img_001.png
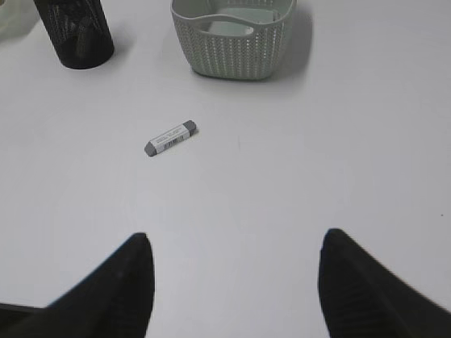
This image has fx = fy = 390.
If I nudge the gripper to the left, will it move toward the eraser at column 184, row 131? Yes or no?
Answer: yes
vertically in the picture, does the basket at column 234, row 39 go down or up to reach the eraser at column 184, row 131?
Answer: down
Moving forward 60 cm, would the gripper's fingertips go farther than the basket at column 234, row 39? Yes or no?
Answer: yes
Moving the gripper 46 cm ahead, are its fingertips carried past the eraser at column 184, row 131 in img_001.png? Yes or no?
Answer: yes
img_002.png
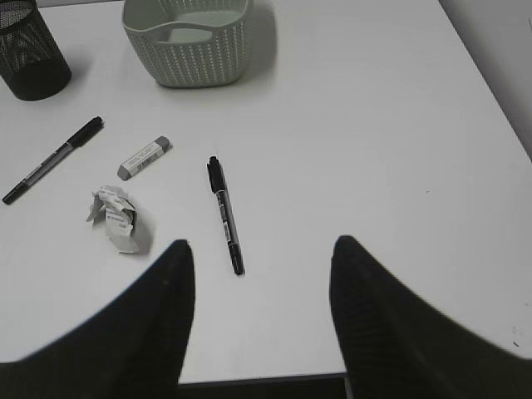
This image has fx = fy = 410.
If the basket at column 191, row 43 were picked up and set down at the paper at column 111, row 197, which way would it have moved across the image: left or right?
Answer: left
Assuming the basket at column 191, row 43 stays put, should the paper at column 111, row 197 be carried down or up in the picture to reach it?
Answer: up
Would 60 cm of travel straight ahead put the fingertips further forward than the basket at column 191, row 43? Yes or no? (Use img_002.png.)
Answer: yes
